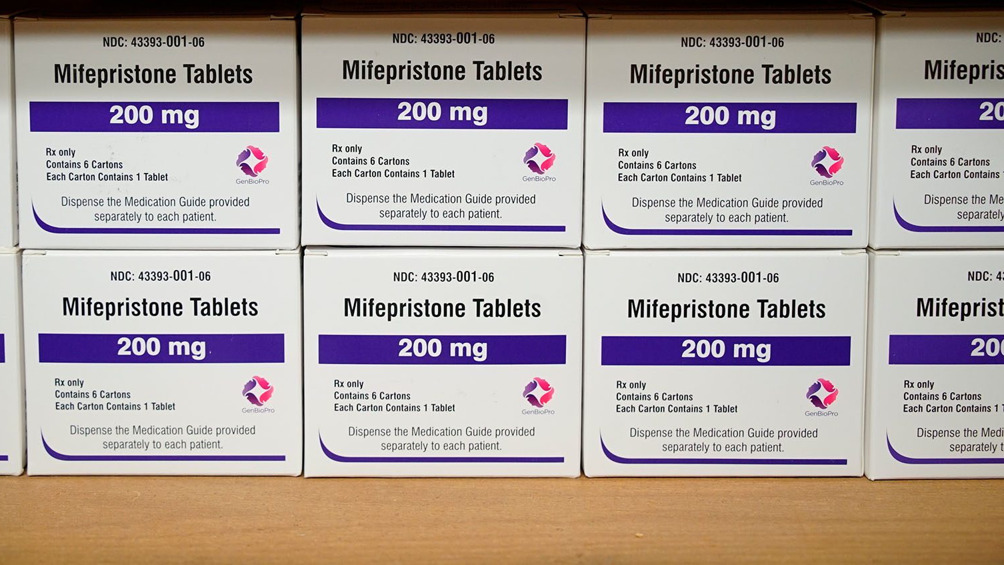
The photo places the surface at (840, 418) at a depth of 0.49 meters.
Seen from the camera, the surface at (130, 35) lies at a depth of 0.48 meters.
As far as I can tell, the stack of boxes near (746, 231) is 0.48 meters from the camera.
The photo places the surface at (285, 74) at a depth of 0.48 meters.
